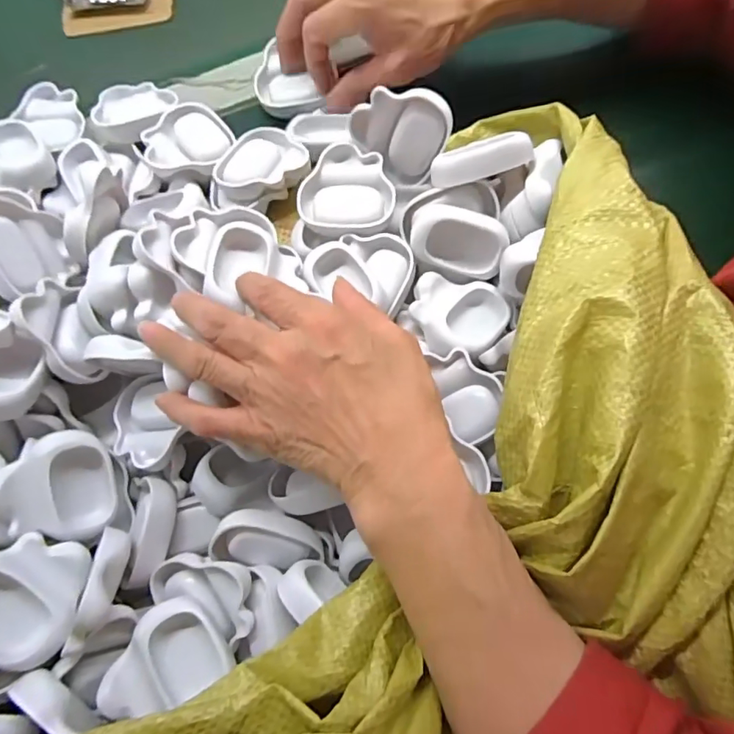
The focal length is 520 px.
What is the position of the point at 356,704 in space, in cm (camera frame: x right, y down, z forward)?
(-0.4, 14.3, 21.2)

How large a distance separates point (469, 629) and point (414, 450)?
0.254ft

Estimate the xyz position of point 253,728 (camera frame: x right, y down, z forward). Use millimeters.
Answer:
(-48, 152, 212)

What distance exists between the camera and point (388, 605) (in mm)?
244

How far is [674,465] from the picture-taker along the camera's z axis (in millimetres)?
225

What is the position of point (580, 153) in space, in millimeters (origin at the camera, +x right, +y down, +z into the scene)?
(117, -116, 285)

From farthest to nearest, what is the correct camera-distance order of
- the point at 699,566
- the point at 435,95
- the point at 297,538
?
the point at 435,95 > the point at 297,538 > the point at 699,566

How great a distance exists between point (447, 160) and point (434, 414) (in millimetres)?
165

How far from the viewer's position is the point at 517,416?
0.241 m

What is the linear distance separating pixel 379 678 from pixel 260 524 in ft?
0.335

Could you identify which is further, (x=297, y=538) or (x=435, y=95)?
(x=435, y=95)

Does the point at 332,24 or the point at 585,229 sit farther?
the point at 332,24

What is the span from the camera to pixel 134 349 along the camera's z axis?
0.303 meters

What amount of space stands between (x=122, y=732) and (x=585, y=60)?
0.502 metres

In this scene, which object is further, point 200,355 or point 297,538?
point 297,538

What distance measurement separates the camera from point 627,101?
40.3 centimetres

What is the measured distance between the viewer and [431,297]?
328 mm

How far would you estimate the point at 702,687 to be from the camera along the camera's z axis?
219 millimetres

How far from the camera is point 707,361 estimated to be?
0.747 feet

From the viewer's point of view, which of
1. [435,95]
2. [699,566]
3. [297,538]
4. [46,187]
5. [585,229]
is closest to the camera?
[699,566]

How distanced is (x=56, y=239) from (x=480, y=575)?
0.341m

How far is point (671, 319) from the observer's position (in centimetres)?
23.8

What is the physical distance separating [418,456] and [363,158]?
8.69 inches
